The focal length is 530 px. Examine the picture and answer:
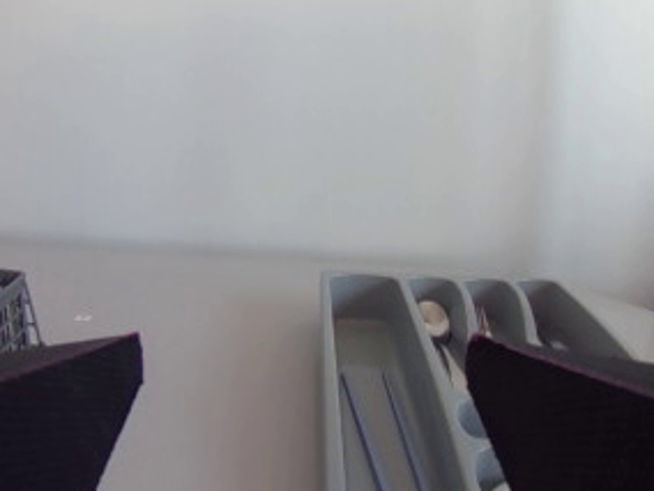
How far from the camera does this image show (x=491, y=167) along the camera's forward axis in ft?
2.630

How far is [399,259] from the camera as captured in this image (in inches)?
33.01

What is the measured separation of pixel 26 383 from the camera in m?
0.062

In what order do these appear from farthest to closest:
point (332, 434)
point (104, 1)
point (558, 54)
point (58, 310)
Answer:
point (558, 54)
point (104, 1)
point (58, 310)
point (332, 434)

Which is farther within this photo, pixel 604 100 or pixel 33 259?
pixel 604 100

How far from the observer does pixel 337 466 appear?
0.296 meters

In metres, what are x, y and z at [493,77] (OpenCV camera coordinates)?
(0.262, -0.259, 0.759)

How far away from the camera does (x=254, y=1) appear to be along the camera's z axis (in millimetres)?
709

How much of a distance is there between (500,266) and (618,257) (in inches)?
9.61

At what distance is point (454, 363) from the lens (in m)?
0.503

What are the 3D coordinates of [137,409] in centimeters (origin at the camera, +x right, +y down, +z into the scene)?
(-15.2, 13.4, 39.0)

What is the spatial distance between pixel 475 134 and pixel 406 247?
0.690ft

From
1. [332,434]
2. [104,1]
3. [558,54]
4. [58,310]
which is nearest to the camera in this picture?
[332,434]

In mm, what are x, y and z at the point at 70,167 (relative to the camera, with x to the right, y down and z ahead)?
(-413, -122, 767)

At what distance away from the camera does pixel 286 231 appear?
0.816 m

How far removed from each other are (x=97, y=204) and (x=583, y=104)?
2.676 feet

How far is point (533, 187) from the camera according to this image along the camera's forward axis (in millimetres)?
815

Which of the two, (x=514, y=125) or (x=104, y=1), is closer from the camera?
(x=104, y=1)

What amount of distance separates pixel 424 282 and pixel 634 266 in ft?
1.831

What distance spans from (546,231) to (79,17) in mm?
842

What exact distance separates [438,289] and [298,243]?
0.307m

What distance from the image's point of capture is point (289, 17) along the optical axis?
719 millimetres
